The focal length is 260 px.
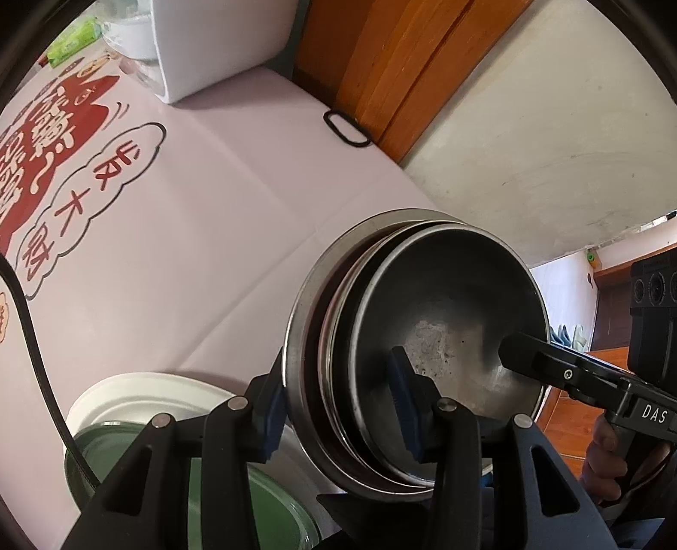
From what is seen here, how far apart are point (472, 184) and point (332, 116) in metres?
0.144

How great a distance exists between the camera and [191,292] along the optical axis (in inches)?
6.07

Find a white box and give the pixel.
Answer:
(220, 44)

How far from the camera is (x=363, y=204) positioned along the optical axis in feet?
0.673

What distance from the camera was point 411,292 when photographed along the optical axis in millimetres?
117

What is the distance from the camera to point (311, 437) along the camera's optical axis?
0.287ft

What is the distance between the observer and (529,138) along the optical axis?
0.439ft

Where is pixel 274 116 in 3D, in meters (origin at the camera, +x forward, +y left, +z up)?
(0.209, 0.059, 0.148)

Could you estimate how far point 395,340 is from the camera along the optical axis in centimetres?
11.8

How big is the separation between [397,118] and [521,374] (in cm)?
21.2

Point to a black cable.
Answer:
(34, 339)

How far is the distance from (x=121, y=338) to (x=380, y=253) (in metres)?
0.175

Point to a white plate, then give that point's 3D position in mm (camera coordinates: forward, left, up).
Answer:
(146, 396), at (113, 114, -70)

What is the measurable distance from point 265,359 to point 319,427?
0.259 ft

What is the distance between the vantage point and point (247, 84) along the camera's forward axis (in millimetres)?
214

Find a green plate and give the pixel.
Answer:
(259, 510)

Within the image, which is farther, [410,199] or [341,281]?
[410,199]

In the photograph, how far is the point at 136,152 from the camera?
0.166 metres

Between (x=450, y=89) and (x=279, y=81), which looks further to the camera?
(x=279, y=81)

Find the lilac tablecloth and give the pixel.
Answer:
(236, 219)

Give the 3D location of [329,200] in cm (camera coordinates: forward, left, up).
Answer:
(19.8, 0.7, 5.7)
